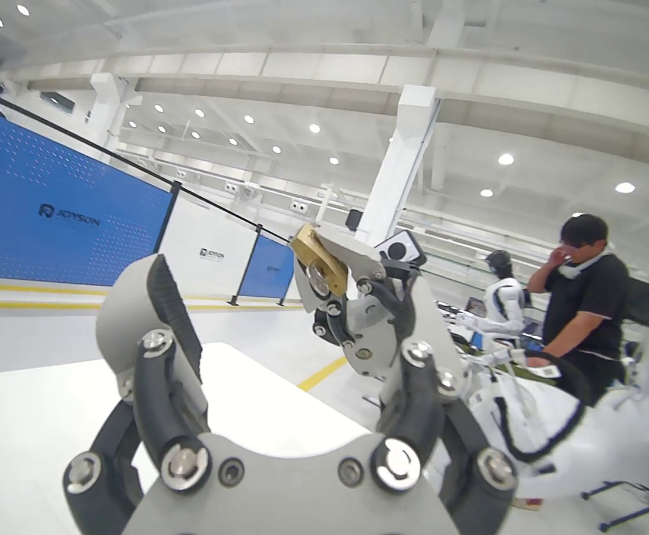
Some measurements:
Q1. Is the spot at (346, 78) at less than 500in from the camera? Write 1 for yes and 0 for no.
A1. 1

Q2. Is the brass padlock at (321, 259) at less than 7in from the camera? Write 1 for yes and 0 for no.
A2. 0

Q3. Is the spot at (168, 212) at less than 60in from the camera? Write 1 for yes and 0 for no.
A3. 0

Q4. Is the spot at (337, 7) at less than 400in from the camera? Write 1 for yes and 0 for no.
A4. 1

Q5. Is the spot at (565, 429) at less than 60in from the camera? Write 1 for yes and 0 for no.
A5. 1

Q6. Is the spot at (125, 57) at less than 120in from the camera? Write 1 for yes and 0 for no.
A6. 0

